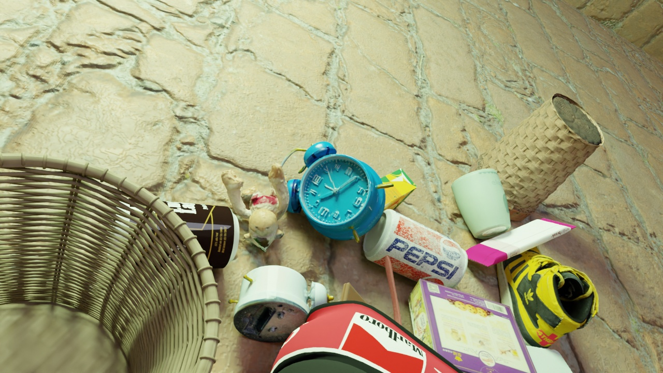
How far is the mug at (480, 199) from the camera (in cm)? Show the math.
Edge pixels: (471, 171), (494, 236)
Actual span ≈ 12.2 cm
Span in the image = sqrt((494 - 471)^2 + (236 - 171)^2) = 69 px
Focal length ≈ 480 px
Depth = focal length * actual span / span in the image = 480 * 12.2 / 69 = 84.9 cm
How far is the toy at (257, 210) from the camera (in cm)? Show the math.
Edge pixels: (271, 165), (271, 243)
Actual span ≈ 9.9 cm
Span in the image = 243 - 165 = 78 px
Depth = focal length * actual span / span in the image = 480 * 9.9 / 78 = 60.9 cm
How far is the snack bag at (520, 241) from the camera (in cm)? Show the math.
Edge pixels: (471, 260), (561, 222)
Actual span ≈ 16.3 cm
Span in the image = sqrt((561 - 471)^2 + (260 - 222)^2) = 98 px
Depth = focal length * actual span / span in the image = 480 * 16.3 / 98 = 79.8 cm
